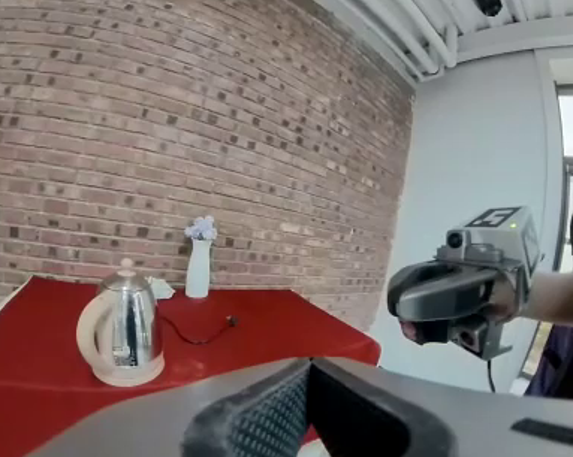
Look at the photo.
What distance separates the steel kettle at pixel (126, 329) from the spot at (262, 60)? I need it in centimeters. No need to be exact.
approx. 126 cm
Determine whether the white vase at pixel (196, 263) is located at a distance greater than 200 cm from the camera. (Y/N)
N
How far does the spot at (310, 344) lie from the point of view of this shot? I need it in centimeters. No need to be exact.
approx. 64 cm
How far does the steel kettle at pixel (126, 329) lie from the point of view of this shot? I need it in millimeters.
approx. 354 mm
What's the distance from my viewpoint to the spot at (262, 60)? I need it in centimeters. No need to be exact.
approx. 103 cm
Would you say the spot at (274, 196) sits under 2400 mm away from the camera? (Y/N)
Y
